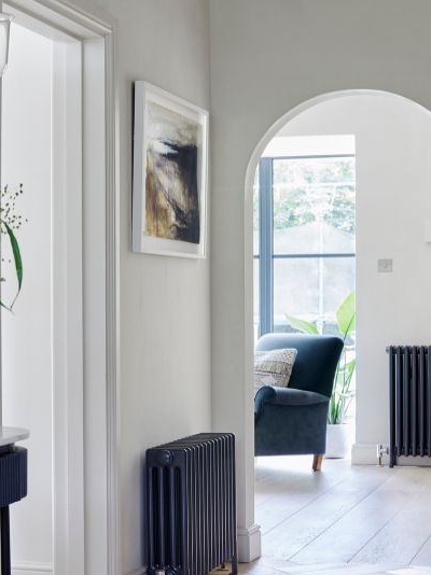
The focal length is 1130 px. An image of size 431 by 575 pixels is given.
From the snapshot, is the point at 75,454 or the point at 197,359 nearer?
the point at 75,454

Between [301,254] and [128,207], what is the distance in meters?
4.99

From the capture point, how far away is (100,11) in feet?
13.1

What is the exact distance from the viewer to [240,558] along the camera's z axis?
5.09 m

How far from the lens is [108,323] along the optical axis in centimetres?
409

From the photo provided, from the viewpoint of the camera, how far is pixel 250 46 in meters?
5.18

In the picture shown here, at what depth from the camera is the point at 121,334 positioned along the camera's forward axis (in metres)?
4.19

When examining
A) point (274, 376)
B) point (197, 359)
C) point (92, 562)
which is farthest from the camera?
point (274, 376)

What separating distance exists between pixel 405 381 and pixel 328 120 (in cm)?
202

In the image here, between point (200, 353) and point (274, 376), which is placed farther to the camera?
point (274, 376)

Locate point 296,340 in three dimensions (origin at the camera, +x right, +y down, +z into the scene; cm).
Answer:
(58, 38, 807)

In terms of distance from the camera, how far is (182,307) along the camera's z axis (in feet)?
15.9

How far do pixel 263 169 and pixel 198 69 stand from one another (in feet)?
13.4

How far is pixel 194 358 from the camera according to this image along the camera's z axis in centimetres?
500

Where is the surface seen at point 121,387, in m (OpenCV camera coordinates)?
(-0.35, 0.37, 4.18)

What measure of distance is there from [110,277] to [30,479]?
3.04 feet

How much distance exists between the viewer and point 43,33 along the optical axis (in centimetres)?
397

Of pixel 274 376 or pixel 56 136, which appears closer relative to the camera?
pixel 56 136

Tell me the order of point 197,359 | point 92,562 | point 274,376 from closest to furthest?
point 92,562, point 197,359, point 274,376

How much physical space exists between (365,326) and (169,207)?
12.7ft

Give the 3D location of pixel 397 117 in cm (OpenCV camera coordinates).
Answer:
(131, -123, 820)

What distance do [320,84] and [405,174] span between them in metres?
3.21

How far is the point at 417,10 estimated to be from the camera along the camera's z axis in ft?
16.4
